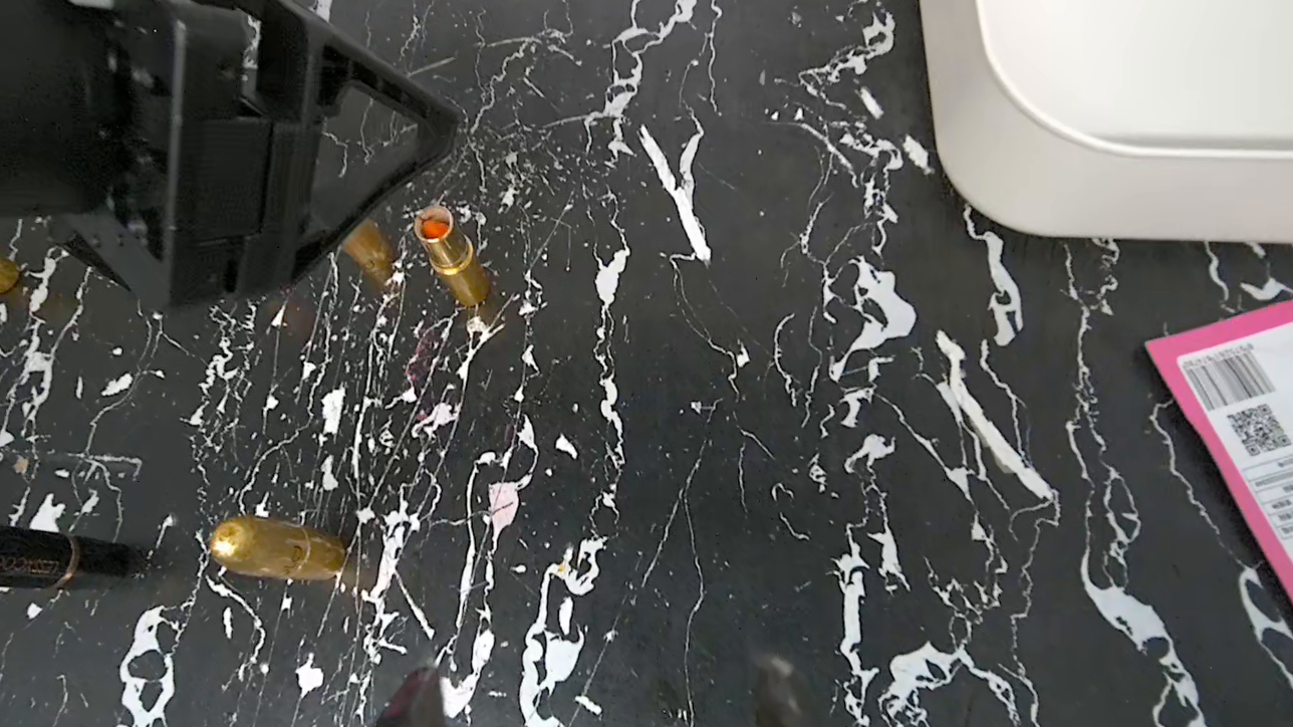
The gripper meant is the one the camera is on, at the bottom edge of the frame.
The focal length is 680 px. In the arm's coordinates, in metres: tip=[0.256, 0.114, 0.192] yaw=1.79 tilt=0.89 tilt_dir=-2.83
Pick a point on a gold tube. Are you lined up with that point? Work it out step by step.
Gold tube: pixel (255, 543)
Where the gripper would land if lowered vertically: (658, 662)
Offset right in the picture: about -0.134 m
Offset up in the picture: about 0.034 m
Picture right, in the arm's axes = (cos(yaw), sin(yaw)) = (cos(1.79), sin(1.79)) = (-0.217, 0.976)
Picture up, in the arm's axes = (-sin(yaw), cos(yaw)) = (-0.976, -0.217)
Move = offset right * picture right + offset up * picture up = -0.134 * (-0.217, 0.976) + 0.034 * (-0.976, -0.217) = (-0.004, -0.138) m
New position = tip + move = (0.256, 0.114) + (-0.004, -0.138) = (0.252, -0.024) m
Length of the move = sqrt((-0.004)^2 + (-0.138)^2) = 0.138 m
Lined up (within 0.02 m)? 0.138 >= 0.02, so no
